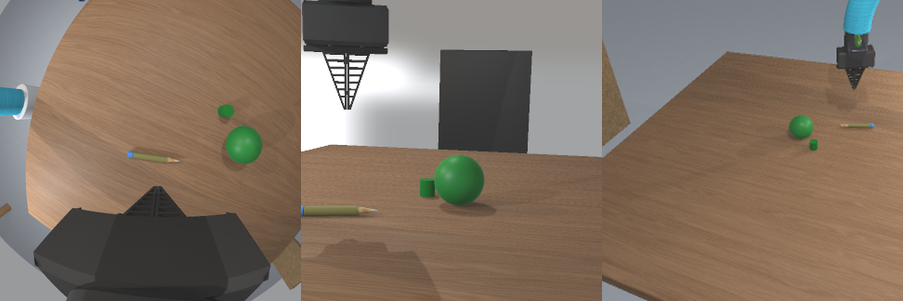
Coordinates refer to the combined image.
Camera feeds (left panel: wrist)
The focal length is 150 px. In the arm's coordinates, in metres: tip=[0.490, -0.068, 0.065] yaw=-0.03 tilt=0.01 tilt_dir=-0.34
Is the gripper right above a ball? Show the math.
Ball: at (243, 145)
Going straight down, the gripper lands at: (160, 159)
Error right in the picture ≈ 0.127 m
Error up in the picture ≈ 0.036 m
Picture right, in the arm's axes = (cos(yaw), sin(yaw)) = (cos(-0.03), sin(-0.03)) = (1.000, -0.030)
Picture up, in the arm's axes = (-sin(yaw), cos(yaw)) = (0.030, 1.000)
Move = error right · picture right + error up · picture up = 0.127 · (1.000, -0.030) + 0.036 · (0.030, 1.000) = (0.128, 0.032) m
Goal = tip + move = (0.490, -0.068) + (0.128, 0.032) = (0.618, -0.036) m
Distance to move = √(0.128² + 0.032²) = 0.132 m
Lined up (within 0.02 m)? 0.132 ≥ 0.02, so no
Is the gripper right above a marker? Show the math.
Marker: at (150, 157)
Going straight down, the gripper lands at: (160, 159)
Error right in the picture ≈ -0.016 m
Error up in the picture ≈ 0.004 m
Picture right, in the arm's axes = (cos(yaw), sin(yaw)) = (cos(-0.03), sin(-0.03)) = (1.000, -0.030)
Picture up, in the arm's axes = (-sin(yaw), cos(yaw)) = (0.030, 1.000)
Move = error right · picture right + error up · picture up = -0.016 · (1.000, -0.030) + 0.004 · (0.030, 1.000) = (-0.016, 0.004) m
Goal = tip + move = (0.490, -0.068) + (-0.016, 0.004) = (0.474, -0.064) m
Distance to move = √((-0.016)² + 0.004²) = 0.016 m
Lined up (within 0.02 m)? 0.016 < 0.02, so yes
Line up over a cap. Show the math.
Cap: at (226, 111)
Going straight down, the gripper lands at: (160, 159)
Error right in the picture ≈ 0.109 m
Error up in the picture ≈ 0.087 m
Picture right, in the arm's axes = (cos(yaw), sin(yaw)) = (cos(-0.03), sin(-0.03)) = (1.000, -0.030)
Picture up, in the arm's axes = (-sin(yaw), cos(yaw)) = (0.030, 1.000)
Move = error right · picture right + error up · picture up = 0.109 · (1.000, -0.030) + 0.087 · (0.030, 1.000) = (0.112, 0.084) m
Goal = tip + move = (0.490, -0.068) + (0.112, 0.084) = (0.602, 0.016) m
Distance to move = √(0.112² + 0.084²) = 0.140 m
Lined up before the move (within 0.02 m)? 0.140 ≥ 0.02, so no
